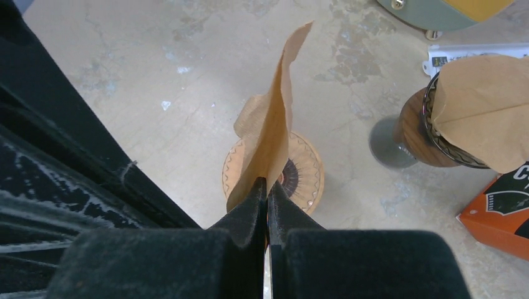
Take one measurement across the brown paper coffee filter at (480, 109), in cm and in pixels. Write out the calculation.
True size ~ 9.3 cm
Edge pixels: (480, 56), (480, 159)
Size in the image = 159 - 56 = 103 px
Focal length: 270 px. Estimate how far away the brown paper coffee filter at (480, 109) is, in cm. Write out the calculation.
Depth = focal length * true size / size in the image = 270 * 9.3 / 103 = 24.4 cm
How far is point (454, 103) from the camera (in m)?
0.25
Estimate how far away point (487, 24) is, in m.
0.47
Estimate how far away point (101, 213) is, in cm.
6.4
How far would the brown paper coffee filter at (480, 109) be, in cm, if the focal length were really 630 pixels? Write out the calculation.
Depth = focal length * true size / size in the image = 630 * 9.3 / 103 = 56.9 cm
